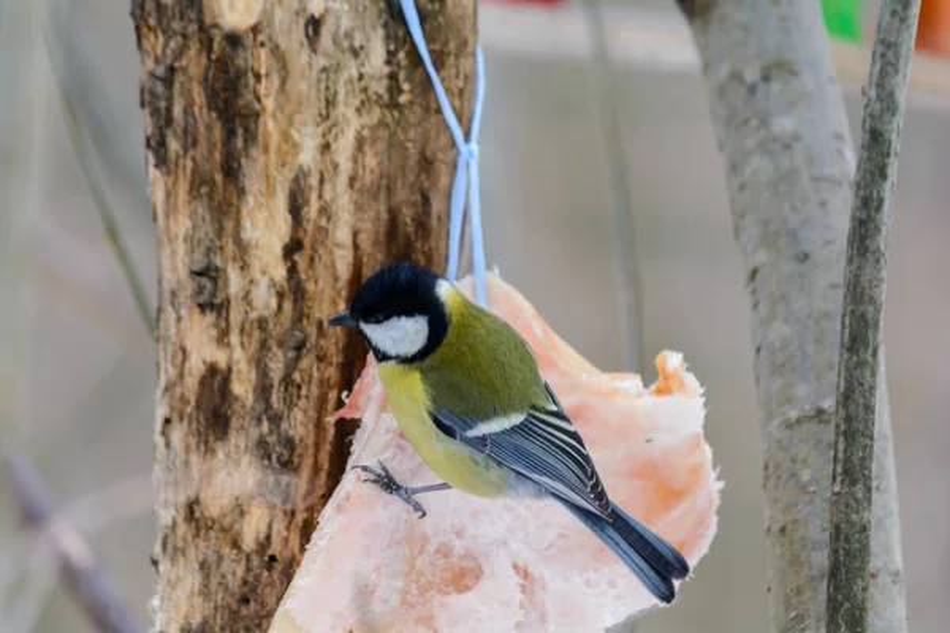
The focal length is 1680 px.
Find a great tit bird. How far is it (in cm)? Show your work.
Location: (488, 412)
Opposite edges: (361, 288), (672, 595)
Apparent size = sqrt((672 - 361)**2 + (595 - 288)**2) = 437 px
True size ~ 13.0 cm
Distance = focal length * true size / apparent size = 1680 * 13.0 / 437 = 50.0 cm
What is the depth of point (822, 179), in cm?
49.9
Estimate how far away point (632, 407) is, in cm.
49.8
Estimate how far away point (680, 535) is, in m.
0.496
